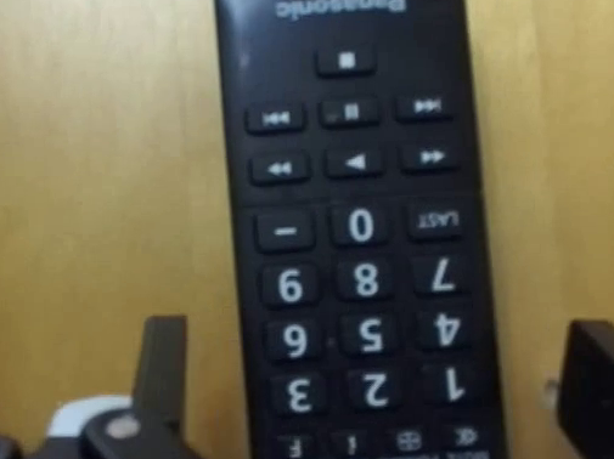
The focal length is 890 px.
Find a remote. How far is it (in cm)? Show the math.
Position in the image: (348, 89)
Endpoints: (235, 259), (485, 236)
Size in pixels = sqrt((485 - 235)^2 + (259 - 236)^2) = 251 px
Actual size: about 4.8 cm
Distance from the camera = focal length * actual size / size in pixels = 890 * 4.8 / 251 = 17.0 cm
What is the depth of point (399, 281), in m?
0.171
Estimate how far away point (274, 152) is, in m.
0.173
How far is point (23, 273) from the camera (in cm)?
19.9
